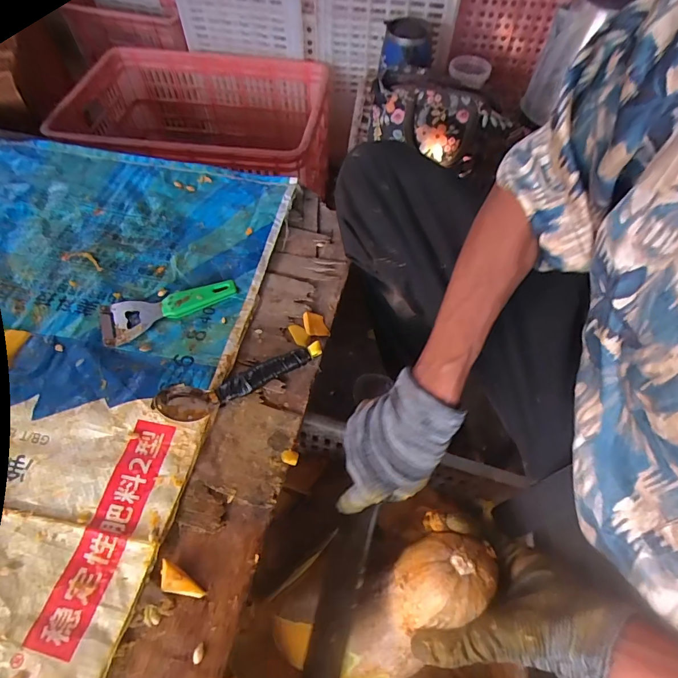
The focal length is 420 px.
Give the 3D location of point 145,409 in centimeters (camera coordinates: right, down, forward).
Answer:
(-18.8, 6.9, 41.1)

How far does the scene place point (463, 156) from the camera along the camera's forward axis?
0.69 metres

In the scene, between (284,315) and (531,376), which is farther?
(284,315)

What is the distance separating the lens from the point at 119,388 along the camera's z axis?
0.42 metres

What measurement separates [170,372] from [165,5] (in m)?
1.04

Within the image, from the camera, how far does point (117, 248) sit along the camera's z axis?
1.712 feet

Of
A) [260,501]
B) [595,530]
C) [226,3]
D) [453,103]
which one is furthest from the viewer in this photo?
[226,3]

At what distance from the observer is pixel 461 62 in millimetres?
783

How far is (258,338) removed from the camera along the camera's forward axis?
0.47m

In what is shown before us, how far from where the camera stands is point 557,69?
74.1 cm

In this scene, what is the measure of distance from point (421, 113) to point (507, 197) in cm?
40.7

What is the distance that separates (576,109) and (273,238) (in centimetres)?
34.9

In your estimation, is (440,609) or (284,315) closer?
(440,609)

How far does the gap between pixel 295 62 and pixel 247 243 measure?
2.134 feet

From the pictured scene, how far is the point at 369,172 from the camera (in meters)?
0.48

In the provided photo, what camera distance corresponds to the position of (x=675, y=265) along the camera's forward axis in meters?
0.24

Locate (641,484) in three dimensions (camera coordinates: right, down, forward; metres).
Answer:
(0.181, 0.087, 0.252)

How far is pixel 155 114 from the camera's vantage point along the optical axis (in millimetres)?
1035

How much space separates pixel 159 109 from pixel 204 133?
112mm

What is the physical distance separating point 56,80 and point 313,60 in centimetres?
58.6

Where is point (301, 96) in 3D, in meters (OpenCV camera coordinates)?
(-0.086, -0.563, 0.978)

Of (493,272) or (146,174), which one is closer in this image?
(493,272)

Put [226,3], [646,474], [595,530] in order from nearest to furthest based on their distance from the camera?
[646,474] < [595,530] < [226,3]
